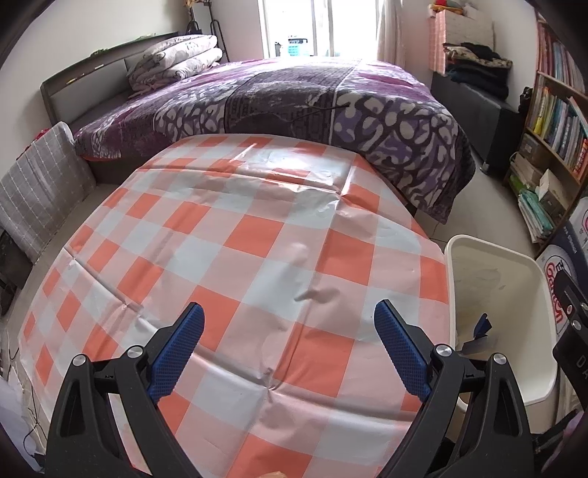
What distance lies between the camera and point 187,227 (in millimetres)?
283

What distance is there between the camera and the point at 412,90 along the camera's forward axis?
438 mm

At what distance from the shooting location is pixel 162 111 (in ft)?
1.722

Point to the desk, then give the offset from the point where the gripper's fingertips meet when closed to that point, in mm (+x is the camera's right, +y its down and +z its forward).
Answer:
(257, 235), offset (-37, -44, 135)

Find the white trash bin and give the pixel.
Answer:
(529,323)

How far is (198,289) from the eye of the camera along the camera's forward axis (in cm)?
22.3

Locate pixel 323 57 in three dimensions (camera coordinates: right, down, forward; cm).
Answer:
(23.7, -129.0, 117.0)

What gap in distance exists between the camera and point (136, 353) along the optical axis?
0.062 metres

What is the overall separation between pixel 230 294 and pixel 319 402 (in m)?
0.132

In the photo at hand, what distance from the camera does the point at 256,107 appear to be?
0.441 meters

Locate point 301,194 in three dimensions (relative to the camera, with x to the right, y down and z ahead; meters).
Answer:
(0.016, -0.065, 0.294)

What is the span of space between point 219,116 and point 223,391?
0.555 m

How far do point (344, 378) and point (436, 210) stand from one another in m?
0.426

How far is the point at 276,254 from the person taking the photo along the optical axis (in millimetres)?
245

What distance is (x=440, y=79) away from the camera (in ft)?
3.950

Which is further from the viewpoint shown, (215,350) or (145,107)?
(145,107)

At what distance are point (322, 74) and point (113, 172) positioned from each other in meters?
1.054

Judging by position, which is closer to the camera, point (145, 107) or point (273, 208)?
point (273, 208)

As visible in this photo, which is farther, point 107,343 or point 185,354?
point 107,343
